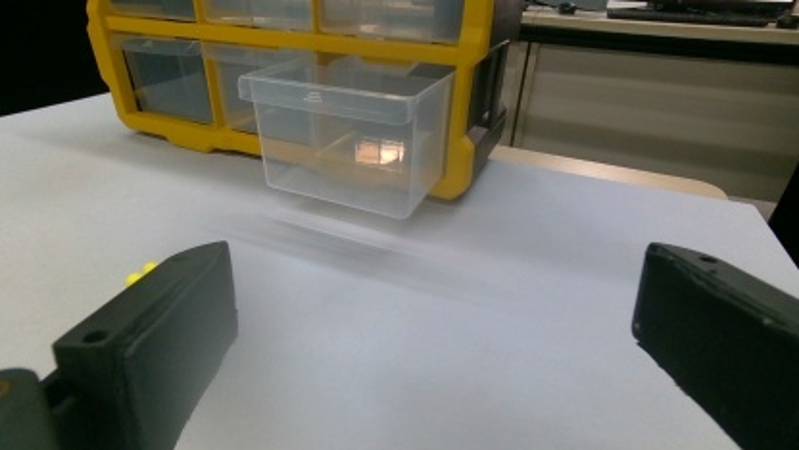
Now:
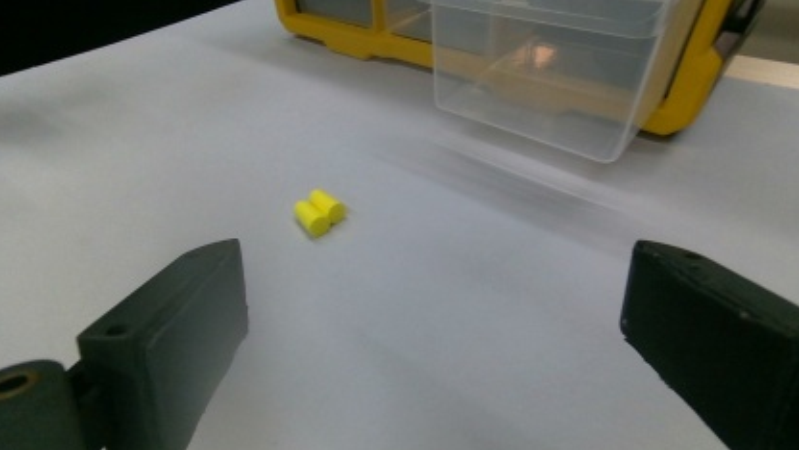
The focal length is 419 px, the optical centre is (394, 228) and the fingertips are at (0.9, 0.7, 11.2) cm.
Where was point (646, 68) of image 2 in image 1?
[412, 146]
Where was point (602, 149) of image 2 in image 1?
[400, 209]
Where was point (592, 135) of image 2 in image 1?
[394, 200]
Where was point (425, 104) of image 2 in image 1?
[264, 188]
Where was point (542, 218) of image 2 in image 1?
[361, 268]
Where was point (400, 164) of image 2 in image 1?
[237, 236]
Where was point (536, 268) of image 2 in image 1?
[355, 306]
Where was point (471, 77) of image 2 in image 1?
[299, 162]
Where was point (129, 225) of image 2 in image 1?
out of view
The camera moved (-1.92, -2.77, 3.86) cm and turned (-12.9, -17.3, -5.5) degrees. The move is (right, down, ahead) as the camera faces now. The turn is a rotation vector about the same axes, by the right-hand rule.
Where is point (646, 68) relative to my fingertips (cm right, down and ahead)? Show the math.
In image 1: (412, 146)
Lens distortion: small
Without the rotation = (412, 146) rotated by (12.9, 17.3, 5.5) degrees = (566, 41)
Parallax in x = 566 - 646 = -80 px
Pixels from centre = 566 - 394 = 172 px
Depth = (focal length * move right - pixels from centre * move ahead) / parallax = (419 * (-1.92) - 172 * 3.86) / (-80) = (-804.48 - 663.92) / (-80) = -1468.4 / (-80) = 18.4 cm
Right of the camera ≈ 11.2 cm
Down from the camera ≈ -7.1 cm
From the fingertips = (right, down, depth) - fingertips = (11.2, -7.1, 18.4) - (0.9, 0.7, 11.2) = (10.3, -7.8, 7.2) cm
Would closing now pinch that exact spot? no
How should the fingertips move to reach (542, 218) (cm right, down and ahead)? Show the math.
In image 1: (361, 268)
Lens distortion: small
Without the rotation = (361, 268) rotated by (12.9, 17.3, 5.5) degrees = (491, 175)
Parallax in x = 491 - 542 = -51 px
Pixels from centre = 491 - 394 = 97 px
Depth = (focal length * move right - pixels from centre * move ahead) / parallax = (419 * (-1.92) - 97 * 3.86) / (-51) = (-804.48 - 374.42) / (-51) = -1178.9 / (-51) = 23.1 cm
Right of the camera = (x - centre x) * depth / focal length = (542 - 394) * 23.1 / 419 = 8.2 cm
Down from the camera = (y - centre y) * depth / focal length = (218 - 228) * 23.1 / 419 = -0.6 cm
From the fingertips = (right, down, depth) - fingertips = (8.2, -0.6, 23.1) - (0.9, 0.7, 11.2) = (7.3, -1.3, 11.9) cm
Would closing now pinch that exact spot? no
